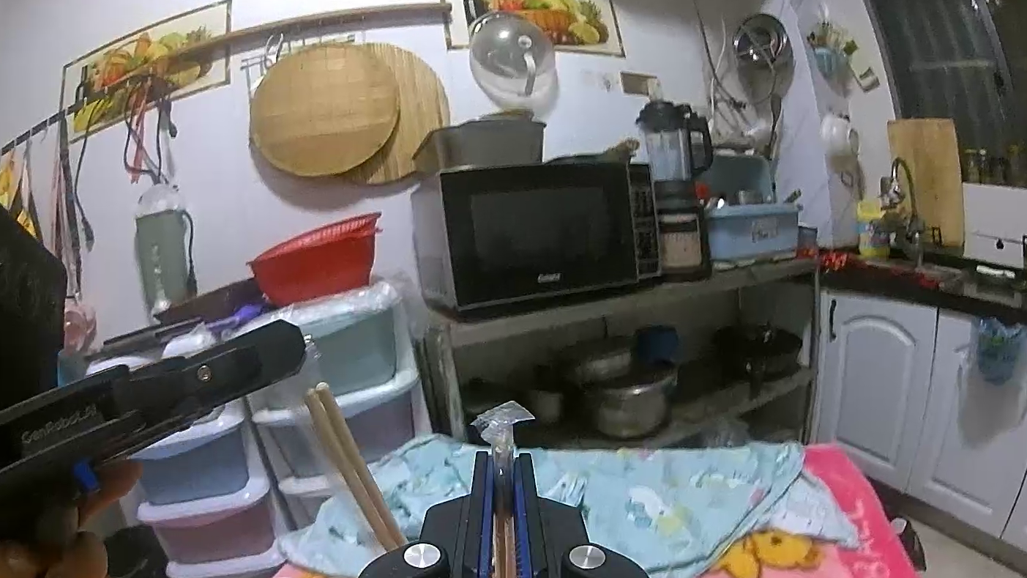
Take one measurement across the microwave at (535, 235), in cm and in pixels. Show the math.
Actual size ≈ 25.9 cm
Edges: (530, 164), (540, 299)
Size in pixels = √((540 − 530)² + (299 − 164)²) = 135 px
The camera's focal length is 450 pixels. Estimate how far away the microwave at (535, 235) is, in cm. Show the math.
Distance = focal length × actual size / size in pixels = 450 × 25.9 / 135 = 86.3 cm
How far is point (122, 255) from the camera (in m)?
0.84
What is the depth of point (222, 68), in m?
0.82
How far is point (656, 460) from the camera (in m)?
0.66
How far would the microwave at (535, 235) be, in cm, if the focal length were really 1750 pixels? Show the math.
Distance = focal length × actual size / size in pixels = 1750 × 25.9 / 135 = 335.7 cm
